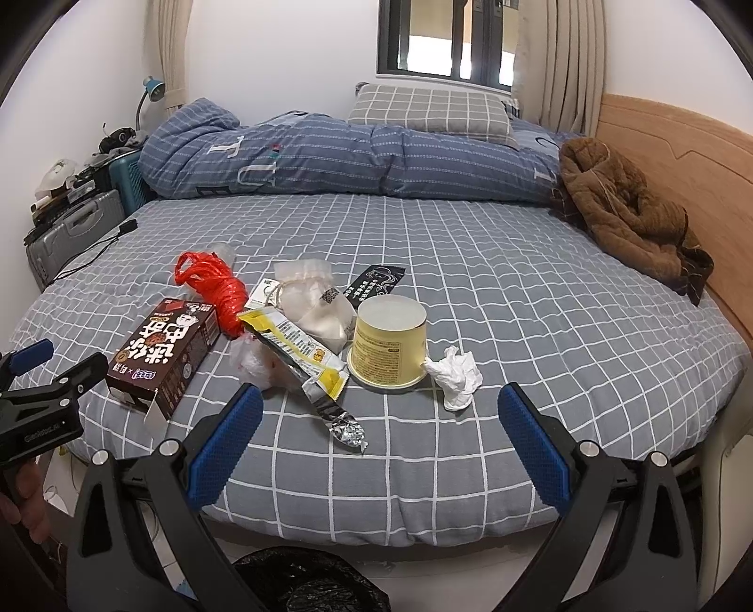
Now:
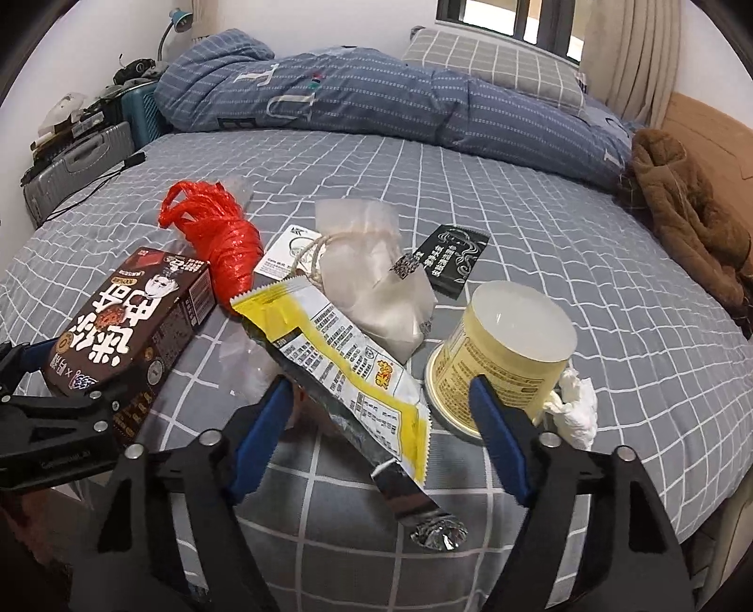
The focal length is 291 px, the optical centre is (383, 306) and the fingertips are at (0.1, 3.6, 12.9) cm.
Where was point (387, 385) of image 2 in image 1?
[321, 360]
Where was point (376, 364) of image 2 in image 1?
[315, 349]
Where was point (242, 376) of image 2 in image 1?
[241, 359]
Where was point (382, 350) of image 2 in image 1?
[319, 343]
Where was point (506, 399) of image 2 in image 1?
[383, 358]
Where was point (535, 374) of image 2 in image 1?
[392, 338]
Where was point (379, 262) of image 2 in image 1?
[314, 295]
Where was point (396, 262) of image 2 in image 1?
[323, 294]
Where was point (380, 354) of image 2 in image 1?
[317, 345]
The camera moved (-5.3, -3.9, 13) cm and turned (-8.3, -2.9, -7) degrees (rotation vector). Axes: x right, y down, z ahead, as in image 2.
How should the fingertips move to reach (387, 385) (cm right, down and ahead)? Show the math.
Same point in image 1: (321, 360)
Lens distortion: small
Corrected for the turn = (321, 360) rotated by (8.3, 2.9, 7) degrees = (334, 310)
Parallax in y = 310 - 385 = -75 px
Pixels from centre = 310 - 306 = 4 px
Depth = (focal length × move down - pixels from centre × move ahead) / parallax = (291 × (-3.9) - 4 × 13) / (-75) = (-1134.9 - 52) / (-75) = -1186.9 / (-75) = 15.8 cm
Right of the camera = (x - centre x) × depth / focal length = (387 - 383) × 15.8 / 291 = 0.2 cm
Down from the camera = (y - centre y) × depth / focal length = (385 - 306) × 15.8 / 291 = 4.3 cm
Offset = (right, down, depth) - fingertips = (0.2, 4.3, 15.8) - (0.1, 3.6, 12.9) = (0.1, 0.7, 2.9) cm
Is that point where the fingertips would close? no
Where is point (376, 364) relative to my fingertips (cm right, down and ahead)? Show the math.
Same point in image 1: (315, 349)
Lens distortion: small
Corrected for the turn = (315, 349) rotated by (8.3, 2.9, 7) degrees = (329, 299)
Parallax in y = 299 - 364 = -65 px
Pixels from centre = 299 - 306 = -7 px
Depth = (focal length × move down - pixels from centre × move ahead) / parallax = (291 × (-3.9) - (-7) × 13) / (-65) = (-1134.9 - (-91)) / (-65) = -1043.9 / (-65) = 16.1 cm
Right of the camera = (x - centre x) × depth / focal length = (376 - 383) × 16.1 / 291 = -0.4 cm
Down from the camera = (y - centre y) × depth / focal length = (364 - 306) × 16.1 / 291 = 3.2 cm
Offset = (right, down, depth) - fingertips = (-0.4, 3.2, 16.1) - (0.1, 3.6, 12.9) = (-0.5, -0.4, 3.2) cm
Is that point where the fingertips would close? no
